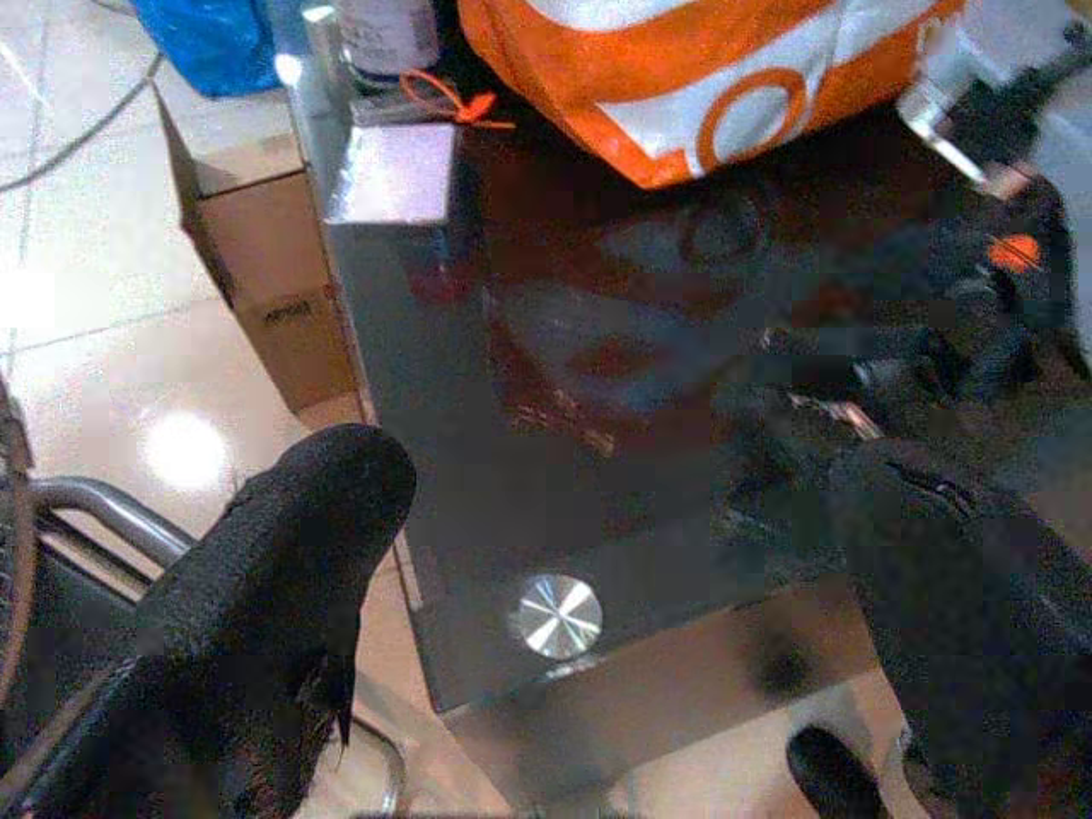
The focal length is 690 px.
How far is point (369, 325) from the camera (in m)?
0.32
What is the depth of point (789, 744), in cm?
72.0
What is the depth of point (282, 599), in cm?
6.8
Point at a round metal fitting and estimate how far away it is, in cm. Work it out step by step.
Pixel: (557, 615)
Edges: (519, 599), (598, 636)
Span in pixels = √((598 − 519)² + (636 − 599)²) = 87 px
Real span ≈ 3.1 cm
Distance = focal length × real span ÷ span in pixels = 690 × 3.1 ÷ 87 = 24.6 cm
